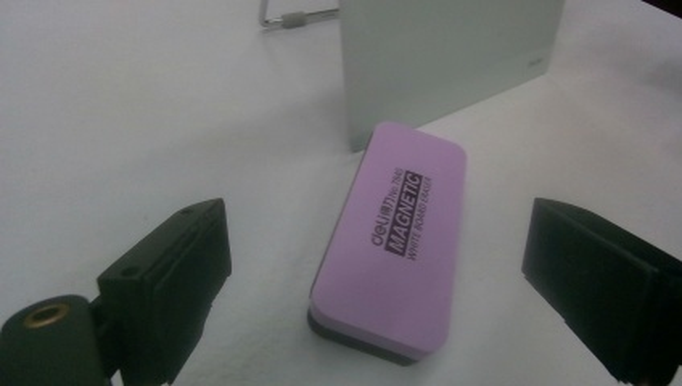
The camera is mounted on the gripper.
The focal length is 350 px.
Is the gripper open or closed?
The gripper is open.
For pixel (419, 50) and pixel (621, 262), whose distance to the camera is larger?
pixel (419, 50)
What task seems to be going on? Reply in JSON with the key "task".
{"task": "grasping the whiteboard eraser with the gripper"}
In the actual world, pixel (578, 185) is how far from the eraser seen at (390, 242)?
around 0.156 meters
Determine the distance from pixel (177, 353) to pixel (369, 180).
around 0.112 meters
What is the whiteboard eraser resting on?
The whiteboard eraser is resting on a white surface.
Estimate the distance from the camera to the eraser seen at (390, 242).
around 0.144 meters
